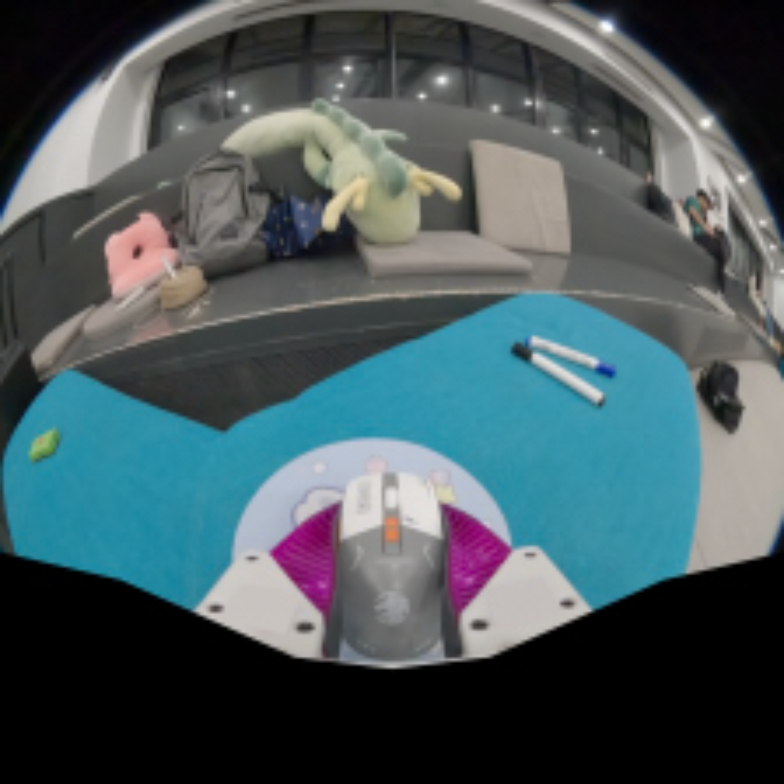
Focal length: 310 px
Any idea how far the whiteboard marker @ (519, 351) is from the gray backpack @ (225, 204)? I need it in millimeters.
Best guess: 925 millimeters.
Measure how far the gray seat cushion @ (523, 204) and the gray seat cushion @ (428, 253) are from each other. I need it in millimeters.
About 614 millimeters apart.
